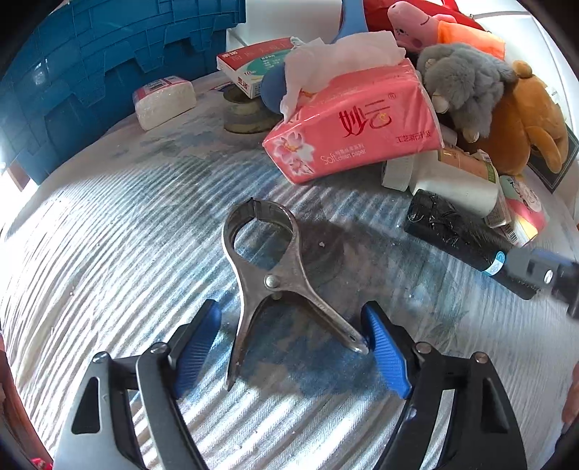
Depth comparison of the spot at (387, 261) and the spot at (266, 183): the farther is the spot at (266, 183).
Of the two, the spot at (429, 154) and the spot at (419, 120), the one nearest the camera is the spot at (419, 120).
Behind the spot at (340, 416), at a greater camera distance, sits the spot at (315, 79), by 4.0 centimeters.
The range from the camera to the spot at (276, 53) is 17.1 centimeters.
